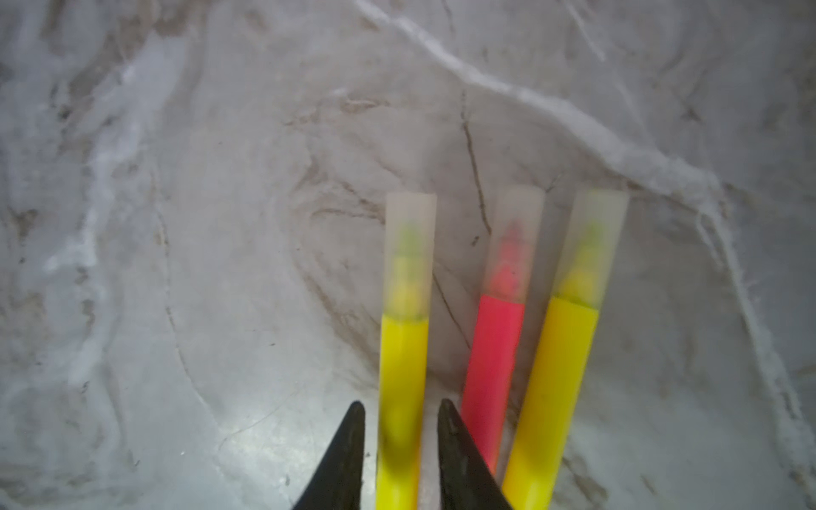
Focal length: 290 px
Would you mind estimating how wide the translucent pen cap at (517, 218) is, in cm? Probably around 1.6cm.
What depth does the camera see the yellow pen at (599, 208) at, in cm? Close to 10.3cm.
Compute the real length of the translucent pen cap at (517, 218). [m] It measures roughly 0.040m.
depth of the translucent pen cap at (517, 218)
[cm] Roughly 10.5cm.
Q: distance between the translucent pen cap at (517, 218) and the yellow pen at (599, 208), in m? My estimate is 0.029m.
